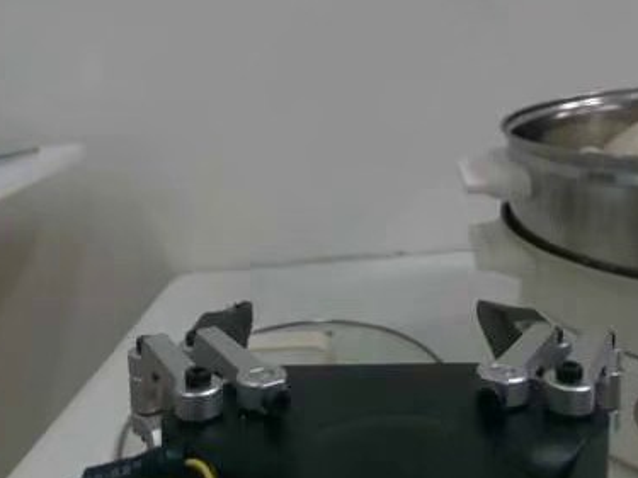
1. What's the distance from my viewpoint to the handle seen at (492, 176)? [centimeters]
39.5 centimeters
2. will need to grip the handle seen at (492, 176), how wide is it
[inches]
1.9 inches
